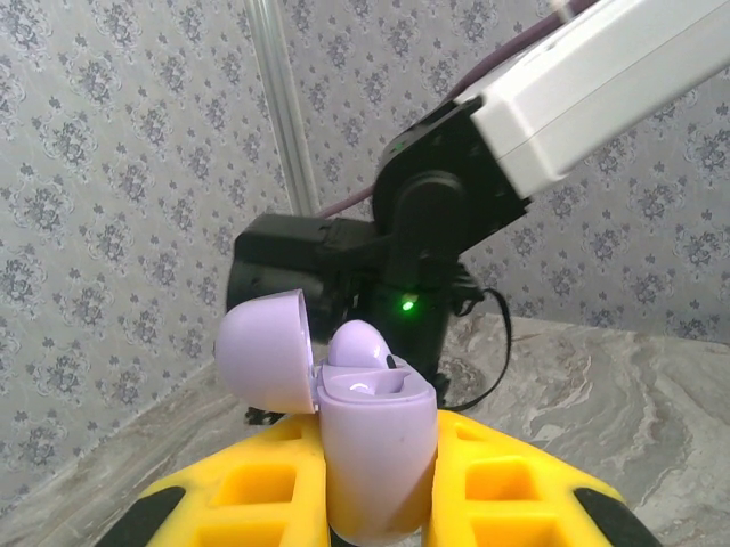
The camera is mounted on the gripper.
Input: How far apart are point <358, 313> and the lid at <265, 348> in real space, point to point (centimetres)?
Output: 18.9 centimetres
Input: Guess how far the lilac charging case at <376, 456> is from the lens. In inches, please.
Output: 2.7 inches
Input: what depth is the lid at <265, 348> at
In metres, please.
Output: 0.071 metres
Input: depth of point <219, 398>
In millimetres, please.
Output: 621 millimetres
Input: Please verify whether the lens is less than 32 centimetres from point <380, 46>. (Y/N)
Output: N
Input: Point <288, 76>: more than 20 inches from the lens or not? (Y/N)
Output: Y
